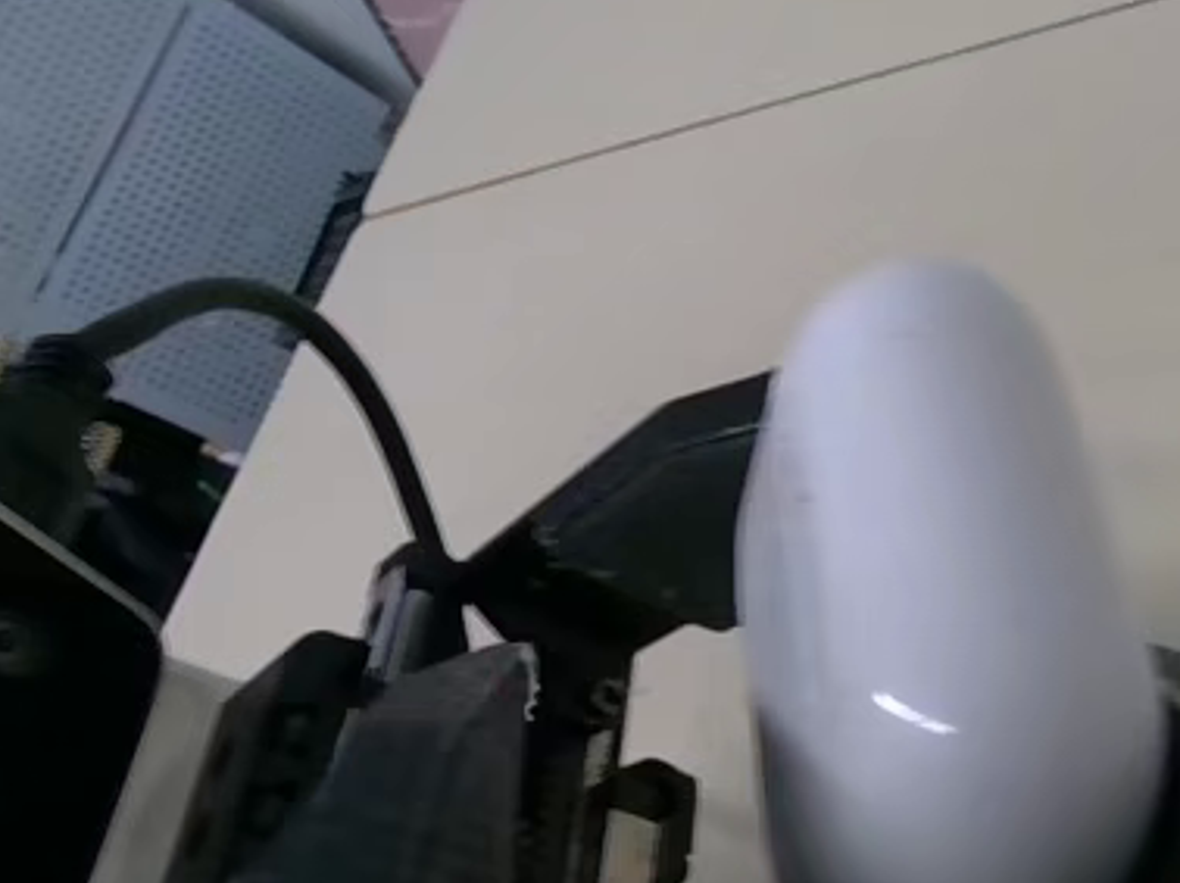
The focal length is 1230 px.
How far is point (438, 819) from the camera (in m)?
0.069
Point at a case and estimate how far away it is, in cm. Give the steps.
Position in the image: (931, 585)
Edge pixels: (748, 646), (1122, 594)
Apparent size = √((1122 − 748)² + (646 − 594)²) = 378 px
True size ≈ 2.5 cm
Depth = focal length × true size / apparent size = 1230 × 2.5 / 378 = 8.1 cm
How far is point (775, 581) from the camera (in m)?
0.084
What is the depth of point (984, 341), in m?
0.084
